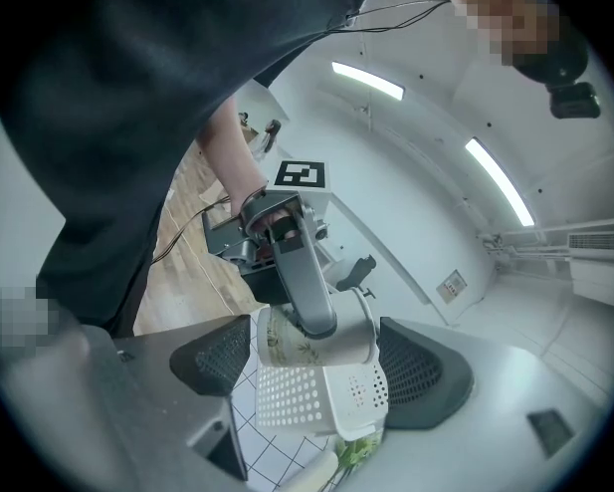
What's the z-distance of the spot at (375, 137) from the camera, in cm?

261 cm

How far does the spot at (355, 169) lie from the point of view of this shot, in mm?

2796 mm

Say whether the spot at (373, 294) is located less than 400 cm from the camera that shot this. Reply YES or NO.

YES

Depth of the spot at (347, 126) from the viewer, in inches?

111 in

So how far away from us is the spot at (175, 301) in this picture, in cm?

84 cm

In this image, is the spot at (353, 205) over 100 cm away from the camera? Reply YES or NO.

YES

